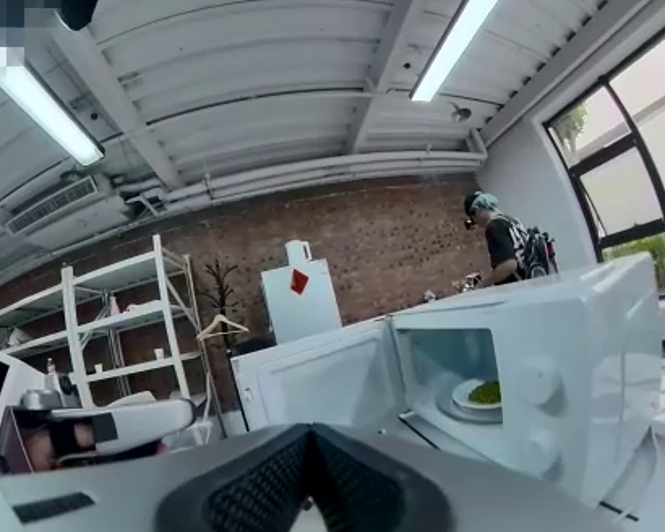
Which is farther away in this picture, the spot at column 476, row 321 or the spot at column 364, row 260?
the spot at column 364, row 260

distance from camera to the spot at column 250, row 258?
2.33m

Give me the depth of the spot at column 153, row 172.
1.96m

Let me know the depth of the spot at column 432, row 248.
2.64m

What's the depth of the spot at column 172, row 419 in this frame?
0.12m

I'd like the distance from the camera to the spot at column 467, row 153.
2.59m

